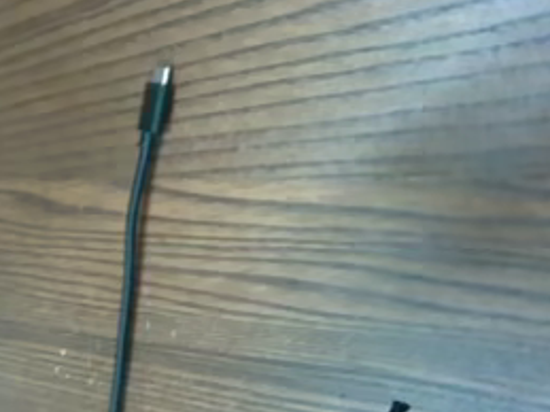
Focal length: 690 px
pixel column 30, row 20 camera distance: 11.7 in
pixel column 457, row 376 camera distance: 10.2 in
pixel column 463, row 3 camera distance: 9.3 in
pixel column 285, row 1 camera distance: 10.1 in
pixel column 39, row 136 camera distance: 12.1 in
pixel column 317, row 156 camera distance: 10.3 in
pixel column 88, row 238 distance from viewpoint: 12.1 in
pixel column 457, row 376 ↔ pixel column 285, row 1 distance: 5.8 in
